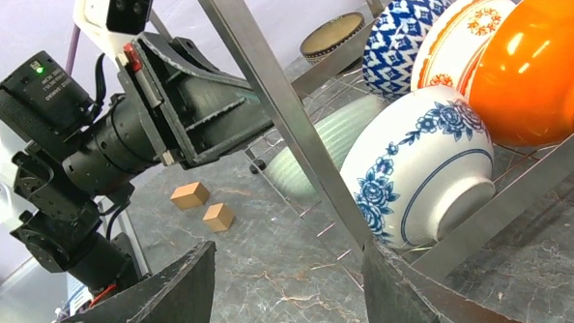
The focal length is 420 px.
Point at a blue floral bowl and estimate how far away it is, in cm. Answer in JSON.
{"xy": [416, 173], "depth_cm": 23.9}
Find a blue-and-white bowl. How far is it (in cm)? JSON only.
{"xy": [407, 18], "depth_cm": 37.6}
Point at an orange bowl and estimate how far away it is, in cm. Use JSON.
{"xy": [555, 72], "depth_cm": 25.3}
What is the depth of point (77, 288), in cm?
61.6
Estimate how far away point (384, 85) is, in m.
0.409
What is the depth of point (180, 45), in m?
0.319
